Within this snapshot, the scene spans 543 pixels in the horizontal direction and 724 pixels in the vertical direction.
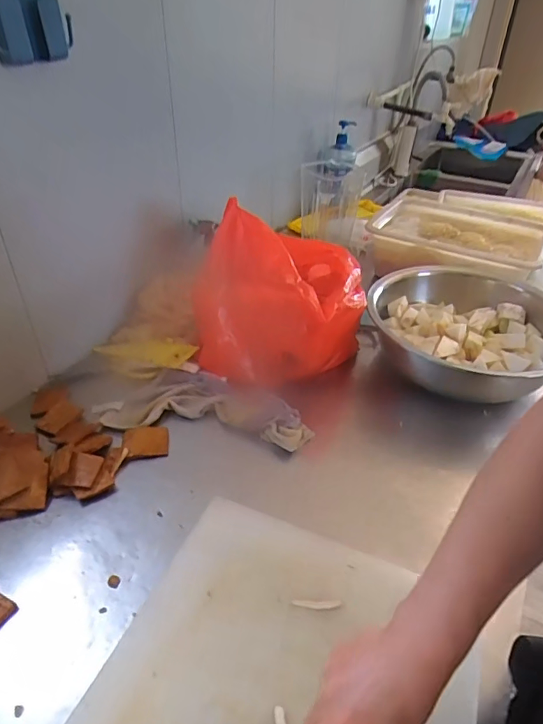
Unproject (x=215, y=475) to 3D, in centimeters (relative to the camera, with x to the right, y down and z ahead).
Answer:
(-8.1, 16.3, 69.5)

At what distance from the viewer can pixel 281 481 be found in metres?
0.695

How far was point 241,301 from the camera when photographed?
2.567 ft

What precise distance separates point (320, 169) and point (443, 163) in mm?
1580

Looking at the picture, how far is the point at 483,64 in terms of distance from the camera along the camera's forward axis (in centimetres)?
209.5

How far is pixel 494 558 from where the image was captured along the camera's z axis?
36.1 centimetres

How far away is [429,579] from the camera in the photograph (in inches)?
14.94

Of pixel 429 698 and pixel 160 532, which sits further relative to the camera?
pixel 160 532

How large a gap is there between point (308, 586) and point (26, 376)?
62.6 cm

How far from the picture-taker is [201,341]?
0.892 meters

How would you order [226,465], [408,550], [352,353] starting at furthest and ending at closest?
[352,353] > [226,465] > [408,550]

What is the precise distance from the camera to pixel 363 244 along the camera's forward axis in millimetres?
1331

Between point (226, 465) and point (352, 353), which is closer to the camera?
point (226, 465)

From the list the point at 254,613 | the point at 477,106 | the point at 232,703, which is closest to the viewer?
the point at 232,703

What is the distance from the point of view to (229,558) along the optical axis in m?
0.575

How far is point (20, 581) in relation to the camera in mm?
564

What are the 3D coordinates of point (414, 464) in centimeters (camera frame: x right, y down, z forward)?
(21.8, 15.6, 73.5)

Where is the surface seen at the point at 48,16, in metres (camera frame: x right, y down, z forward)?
(-0.281, -0.436, 0.610)

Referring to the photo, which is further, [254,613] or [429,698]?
[254,613]

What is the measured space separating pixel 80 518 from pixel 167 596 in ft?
0.569

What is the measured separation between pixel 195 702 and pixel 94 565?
201 mm

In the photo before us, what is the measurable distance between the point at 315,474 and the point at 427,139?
80.85 inches

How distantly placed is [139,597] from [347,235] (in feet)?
3.345
